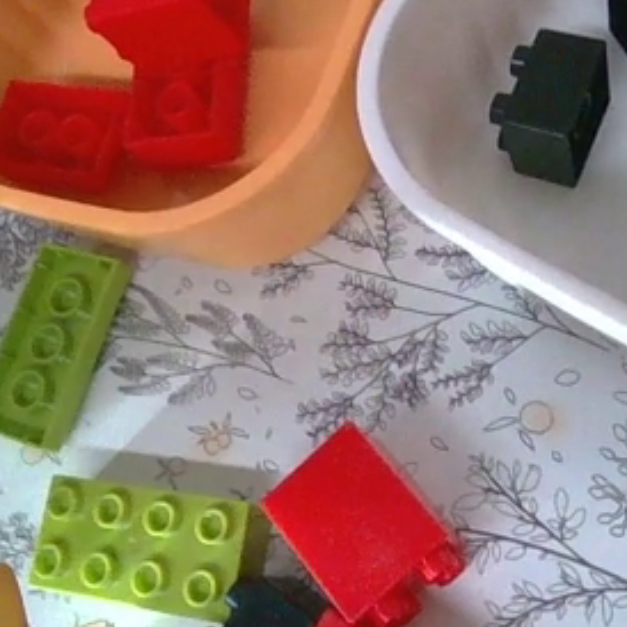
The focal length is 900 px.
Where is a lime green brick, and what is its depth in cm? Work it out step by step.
Location: (138, 545)
Endpoints: (41, 531), (262, 566)
Size in the image = √((262 − 41)² + (566 − 531)²) = 224 px
Actual size ≈ 6.5 cm
Distance from the camera = focal length × actual size ÷ size in the image = 900 × 6.5 ÷ 224 = 26.1 cm
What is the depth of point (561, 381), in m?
0.25
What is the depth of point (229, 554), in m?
0.24
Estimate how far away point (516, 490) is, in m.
0.24
